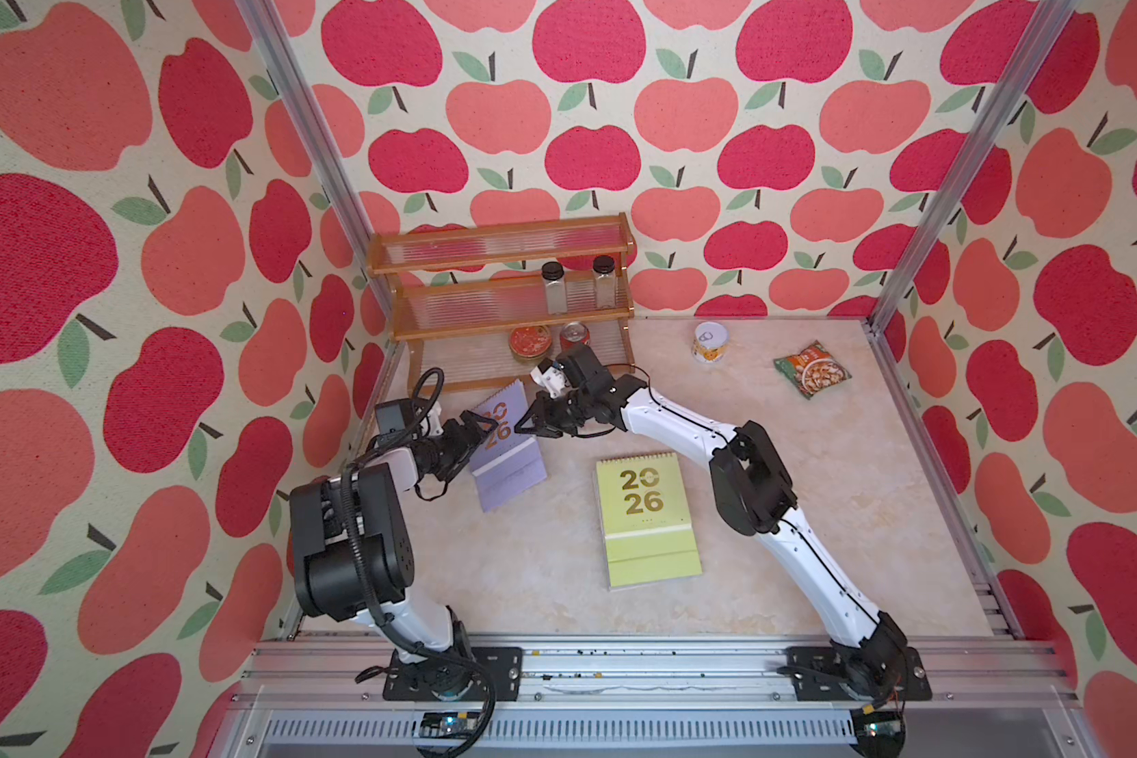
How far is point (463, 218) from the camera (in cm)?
105.4
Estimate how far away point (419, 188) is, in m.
1.009
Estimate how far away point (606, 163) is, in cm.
97.4
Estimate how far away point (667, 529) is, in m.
0.848
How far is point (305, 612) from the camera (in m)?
0.459
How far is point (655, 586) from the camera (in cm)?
83.2
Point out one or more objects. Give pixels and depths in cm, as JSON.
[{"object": "white yellow food can", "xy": [710, 337], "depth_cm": 111.3}, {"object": "green orange snack packet", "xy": [811, 371], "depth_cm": 109.3}]
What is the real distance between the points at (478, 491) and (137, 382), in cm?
51.6
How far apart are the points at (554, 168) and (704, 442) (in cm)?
62.7
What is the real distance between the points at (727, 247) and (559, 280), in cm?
40.3
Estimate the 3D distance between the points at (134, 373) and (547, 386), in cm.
54.5
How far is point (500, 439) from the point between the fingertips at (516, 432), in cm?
4.0
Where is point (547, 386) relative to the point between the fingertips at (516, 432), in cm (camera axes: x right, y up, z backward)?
6.1, 8.7, 2.8
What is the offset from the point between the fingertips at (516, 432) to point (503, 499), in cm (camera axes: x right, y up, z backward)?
-2.1, -12.1, 1.6
